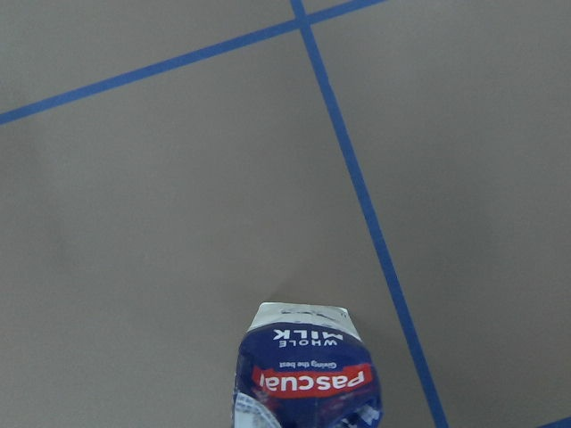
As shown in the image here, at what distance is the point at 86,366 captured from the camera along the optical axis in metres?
0.35

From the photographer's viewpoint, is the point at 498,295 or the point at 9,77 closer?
the point at 498,295

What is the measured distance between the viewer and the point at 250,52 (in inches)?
14.65

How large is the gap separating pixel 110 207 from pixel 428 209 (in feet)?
0.91

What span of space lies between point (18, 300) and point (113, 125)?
0.17 meters

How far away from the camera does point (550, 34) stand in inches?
14.32

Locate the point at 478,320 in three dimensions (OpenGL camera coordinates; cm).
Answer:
(16.1, -8.7, -34.6)

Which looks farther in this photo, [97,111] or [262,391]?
[97,111]

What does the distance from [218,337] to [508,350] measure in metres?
0.24

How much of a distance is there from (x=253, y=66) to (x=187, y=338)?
245 millimetres

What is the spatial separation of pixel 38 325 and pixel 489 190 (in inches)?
15.96

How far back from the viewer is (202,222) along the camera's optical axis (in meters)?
0.36

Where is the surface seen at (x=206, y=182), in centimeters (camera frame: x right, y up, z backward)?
(-7.0, 3.0, -36.4)

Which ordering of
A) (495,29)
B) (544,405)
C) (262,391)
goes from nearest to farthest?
(262,391)
(544,405)
(495,29)

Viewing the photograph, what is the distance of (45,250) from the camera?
14.33 inches

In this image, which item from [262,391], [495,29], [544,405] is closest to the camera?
[262,391]

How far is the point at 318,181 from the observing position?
1.183ft

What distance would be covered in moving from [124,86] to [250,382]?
0.960ft

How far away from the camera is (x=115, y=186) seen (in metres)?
0.37

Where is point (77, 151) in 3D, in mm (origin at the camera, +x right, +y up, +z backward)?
(-186, 58, -370)

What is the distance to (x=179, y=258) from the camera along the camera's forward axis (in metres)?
0.36

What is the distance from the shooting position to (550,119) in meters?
0.36

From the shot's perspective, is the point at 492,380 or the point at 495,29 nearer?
the point at 492,380
